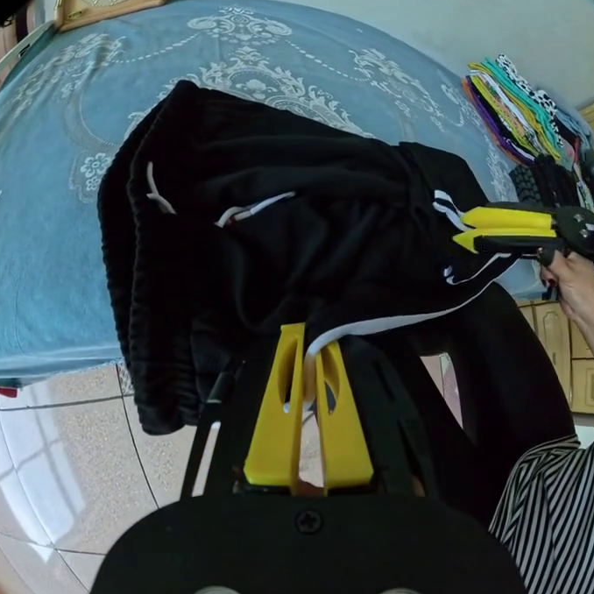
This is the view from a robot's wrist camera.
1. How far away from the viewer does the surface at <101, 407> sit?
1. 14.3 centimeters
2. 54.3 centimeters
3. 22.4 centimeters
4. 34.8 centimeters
2
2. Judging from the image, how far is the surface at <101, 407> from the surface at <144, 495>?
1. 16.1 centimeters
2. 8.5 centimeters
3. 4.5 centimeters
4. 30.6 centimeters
4
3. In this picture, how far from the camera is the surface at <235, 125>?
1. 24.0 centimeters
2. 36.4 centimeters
1
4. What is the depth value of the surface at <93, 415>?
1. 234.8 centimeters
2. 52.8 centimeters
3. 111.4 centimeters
2
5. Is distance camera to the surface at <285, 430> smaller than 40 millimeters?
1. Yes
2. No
2
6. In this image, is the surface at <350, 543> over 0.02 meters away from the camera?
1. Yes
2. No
1
